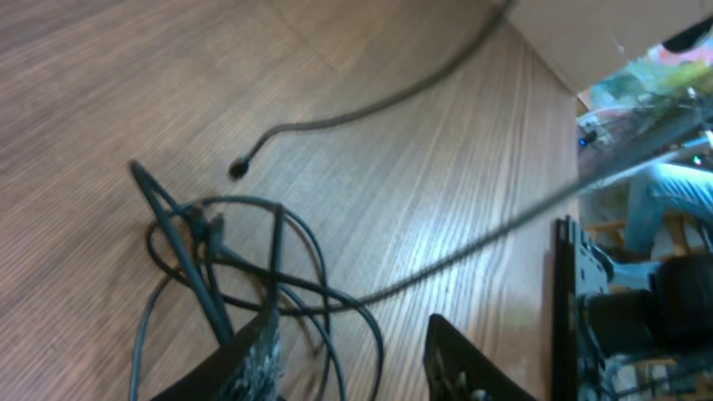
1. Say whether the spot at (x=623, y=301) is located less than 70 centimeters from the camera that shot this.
Yes
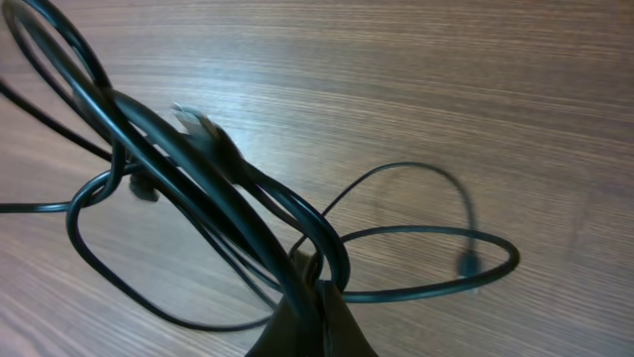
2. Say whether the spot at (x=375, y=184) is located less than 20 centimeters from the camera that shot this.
No
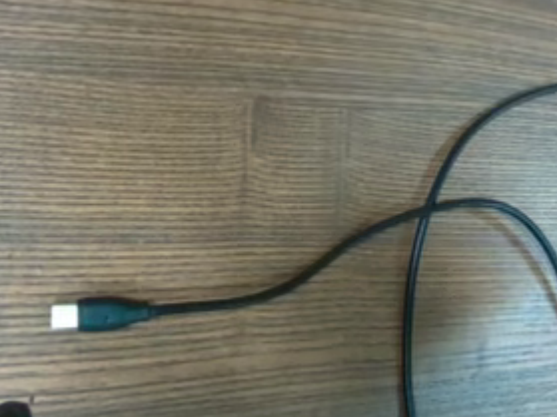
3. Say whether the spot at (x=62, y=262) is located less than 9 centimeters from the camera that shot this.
No
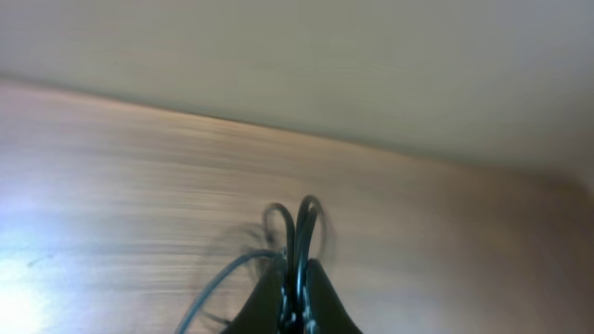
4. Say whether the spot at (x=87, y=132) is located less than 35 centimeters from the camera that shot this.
No
